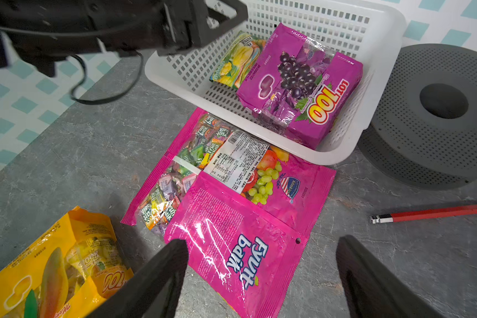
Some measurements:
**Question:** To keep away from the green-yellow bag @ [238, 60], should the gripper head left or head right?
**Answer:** Right.

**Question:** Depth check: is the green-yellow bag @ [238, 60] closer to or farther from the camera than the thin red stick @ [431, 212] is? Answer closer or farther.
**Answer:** Farther.

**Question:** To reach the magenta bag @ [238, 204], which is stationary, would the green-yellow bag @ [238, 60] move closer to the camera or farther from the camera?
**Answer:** Closer.

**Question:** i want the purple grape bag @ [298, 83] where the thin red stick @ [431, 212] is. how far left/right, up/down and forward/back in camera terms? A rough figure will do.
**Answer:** 17 cm right; 17 cm down; 3 cm back.

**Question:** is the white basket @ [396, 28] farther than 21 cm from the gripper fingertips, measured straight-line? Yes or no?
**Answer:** Yes.

